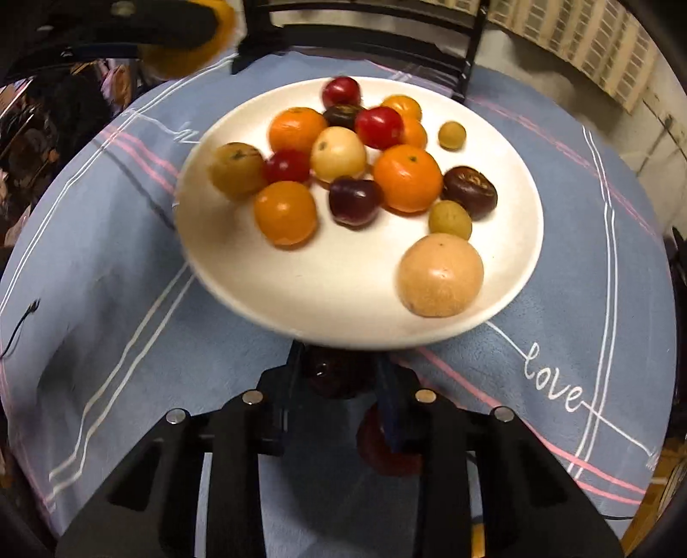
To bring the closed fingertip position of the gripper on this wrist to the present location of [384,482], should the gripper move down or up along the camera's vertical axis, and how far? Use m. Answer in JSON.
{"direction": "down", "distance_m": 0.067}

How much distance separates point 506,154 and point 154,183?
302 mm

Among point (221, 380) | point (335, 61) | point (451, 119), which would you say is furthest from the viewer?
point (335, 61)

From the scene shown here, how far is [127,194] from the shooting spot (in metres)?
0.18

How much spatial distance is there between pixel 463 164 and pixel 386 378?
18.0 centimetres

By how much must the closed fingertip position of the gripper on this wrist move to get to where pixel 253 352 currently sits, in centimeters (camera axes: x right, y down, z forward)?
(-4.8, 0.2, 0.5)

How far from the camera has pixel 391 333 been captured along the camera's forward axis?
0.11 metres

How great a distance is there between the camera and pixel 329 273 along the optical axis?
0.15 metres

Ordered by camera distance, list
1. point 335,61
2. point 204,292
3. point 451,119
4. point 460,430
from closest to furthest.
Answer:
point 460,430, point 204,292, point 451,119, point 335,61

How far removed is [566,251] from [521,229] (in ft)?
0.24

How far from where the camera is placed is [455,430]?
60 millimetres

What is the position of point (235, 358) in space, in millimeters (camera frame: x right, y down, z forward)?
(-58, 43, 133)

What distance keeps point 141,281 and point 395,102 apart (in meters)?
0.24

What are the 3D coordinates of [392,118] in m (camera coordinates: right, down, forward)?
(0.032, -0.098, 0.136)

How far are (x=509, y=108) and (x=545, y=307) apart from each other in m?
0.28

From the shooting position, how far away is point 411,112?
17.2 centimetres

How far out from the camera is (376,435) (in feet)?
0.31

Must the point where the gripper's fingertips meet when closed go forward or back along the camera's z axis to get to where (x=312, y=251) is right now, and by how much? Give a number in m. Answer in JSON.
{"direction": "forward", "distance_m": 0.024}

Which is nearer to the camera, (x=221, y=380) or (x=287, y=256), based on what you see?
(x=221, y=380)

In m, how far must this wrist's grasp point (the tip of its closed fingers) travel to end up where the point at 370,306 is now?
0.03

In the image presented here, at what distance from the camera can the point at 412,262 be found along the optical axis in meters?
0.12

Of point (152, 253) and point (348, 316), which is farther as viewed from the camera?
point (152, 253)

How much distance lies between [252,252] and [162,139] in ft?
0.71

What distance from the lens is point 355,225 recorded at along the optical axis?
160 millimetres

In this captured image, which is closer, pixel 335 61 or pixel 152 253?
pixel 152 253

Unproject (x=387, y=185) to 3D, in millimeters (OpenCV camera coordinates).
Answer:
(28, -56, 147)

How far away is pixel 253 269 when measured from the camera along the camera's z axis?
0.467ft
